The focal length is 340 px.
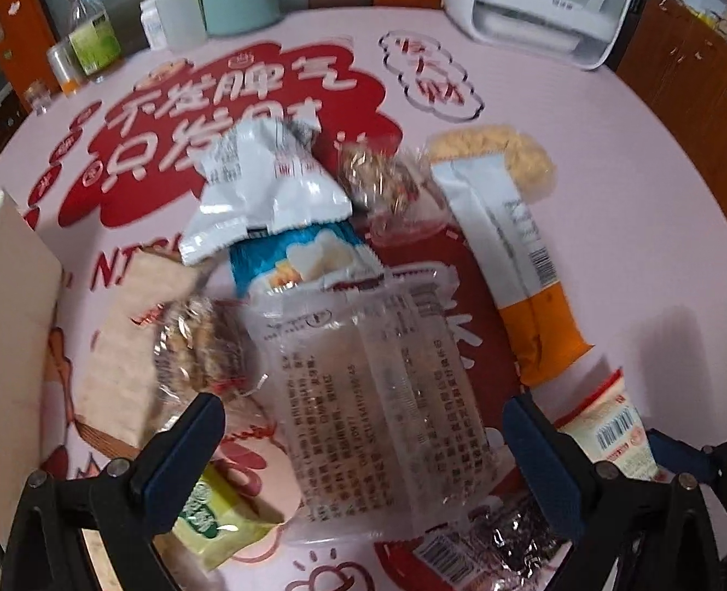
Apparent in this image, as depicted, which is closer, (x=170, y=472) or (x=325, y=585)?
(x=170, y=472)

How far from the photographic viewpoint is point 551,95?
0.964 feet

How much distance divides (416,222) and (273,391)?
13.2 centimetres

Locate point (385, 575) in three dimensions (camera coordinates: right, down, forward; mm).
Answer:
(11, 134, 120)

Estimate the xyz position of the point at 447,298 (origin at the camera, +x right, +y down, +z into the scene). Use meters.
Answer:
(0.046, 0.002, 0.182)

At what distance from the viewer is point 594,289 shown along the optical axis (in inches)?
7.39

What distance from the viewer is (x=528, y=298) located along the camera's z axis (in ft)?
0.505

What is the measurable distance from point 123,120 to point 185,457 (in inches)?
15.00

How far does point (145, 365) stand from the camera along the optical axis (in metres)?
0.147

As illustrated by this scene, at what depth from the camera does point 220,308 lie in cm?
14.7

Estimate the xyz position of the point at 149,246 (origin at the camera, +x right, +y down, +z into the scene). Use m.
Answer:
(-0.146, -0.034, 0.195)

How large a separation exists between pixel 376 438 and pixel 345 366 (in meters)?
0.029

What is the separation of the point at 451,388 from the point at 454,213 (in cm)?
9.7

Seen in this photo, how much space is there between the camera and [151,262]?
0.172 meters

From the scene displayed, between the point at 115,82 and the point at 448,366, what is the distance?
1.867 ft

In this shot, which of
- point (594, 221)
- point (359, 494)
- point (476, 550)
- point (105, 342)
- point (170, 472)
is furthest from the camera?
point (594, 221)

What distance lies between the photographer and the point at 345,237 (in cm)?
17.1

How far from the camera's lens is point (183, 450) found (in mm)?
75

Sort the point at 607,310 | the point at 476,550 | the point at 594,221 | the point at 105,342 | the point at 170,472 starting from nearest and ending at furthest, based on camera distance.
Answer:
the point at 170,472 → the point at 476,550 → the point at 105,342 → the point at 607,310 → the point at 594,221

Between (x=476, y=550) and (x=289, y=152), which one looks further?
(x=289, y=152)

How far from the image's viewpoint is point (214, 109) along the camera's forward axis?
26.1 cm

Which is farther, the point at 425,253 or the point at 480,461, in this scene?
the point at 425,253

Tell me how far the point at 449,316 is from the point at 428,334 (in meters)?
0.051
